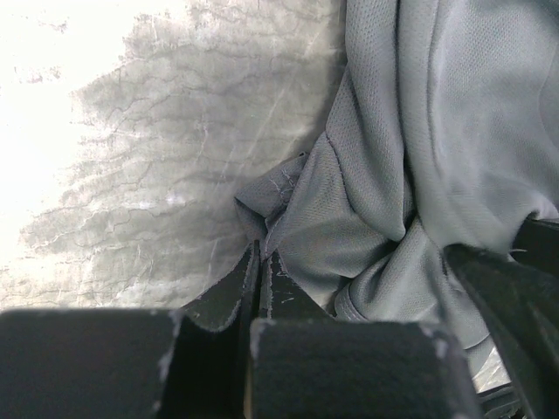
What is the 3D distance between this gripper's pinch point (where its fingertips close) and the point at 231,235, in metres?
0.018

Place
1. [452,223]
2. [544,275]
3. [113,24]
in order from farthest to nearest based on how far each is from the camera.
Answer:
1. [452,223]
2. [544,275]
3. [113,24]

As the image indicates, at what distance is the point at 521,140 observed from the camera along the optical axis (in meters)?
0.177

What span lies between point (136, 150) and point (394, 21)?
0.358ft

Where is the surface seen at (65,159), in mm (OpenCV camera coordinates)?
(-73, -18, 116)

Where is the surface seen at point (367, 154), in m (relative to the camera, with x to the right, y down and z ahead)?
(0.037, -0.024, 0.143)

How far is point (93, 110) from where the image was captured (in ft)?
0.372

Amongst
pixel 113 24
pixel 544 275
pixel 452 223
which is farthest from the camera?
pixel 452 223

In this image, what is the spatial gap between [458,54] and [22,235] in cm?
18.9

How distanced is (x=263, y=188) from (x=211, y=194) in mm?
22

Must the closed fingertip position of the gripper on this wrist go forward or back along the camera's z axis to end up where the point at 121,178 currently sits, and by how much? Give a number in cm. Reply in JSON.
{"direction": "back", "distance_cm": 2.3}

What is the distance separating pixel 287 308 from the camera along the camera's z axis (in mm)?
81

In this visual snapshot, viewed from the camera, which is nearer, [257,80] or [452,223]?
[257,80]

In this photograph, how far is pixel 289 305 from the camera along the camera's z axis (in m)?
0.082

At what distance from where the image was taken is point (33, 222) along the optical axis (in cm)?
12.0

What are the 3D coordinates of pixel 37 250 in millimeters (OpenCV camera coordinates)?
(-88, 14, 124)

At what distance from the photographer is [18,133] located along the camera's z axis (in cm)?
10.8

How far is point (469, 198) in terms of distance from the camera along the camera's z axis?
0.512 feet

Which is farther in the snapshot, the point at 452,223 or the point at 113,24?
the point at 452,223

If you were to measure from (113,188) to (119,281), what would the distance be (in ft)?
0.136

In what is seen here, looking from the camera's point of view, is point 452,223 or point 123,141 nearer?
point 123,141

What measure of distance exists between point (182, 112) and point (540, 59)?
0.175 m

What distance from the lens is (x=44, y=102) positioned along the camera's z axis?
0.351 feet

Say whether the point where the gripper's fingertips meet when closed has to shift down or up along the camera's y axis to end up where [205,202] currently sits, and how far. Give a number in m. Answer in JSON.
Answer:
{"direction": "up", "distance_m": 0.022}

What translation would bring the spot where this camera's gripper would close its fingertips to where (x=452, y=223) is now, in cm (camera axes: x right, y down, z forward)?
(8.5, -1.3, 0.6)

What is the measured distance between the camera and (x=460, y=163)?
0.520 feet

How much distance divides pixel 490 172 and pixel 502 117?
2.8cm
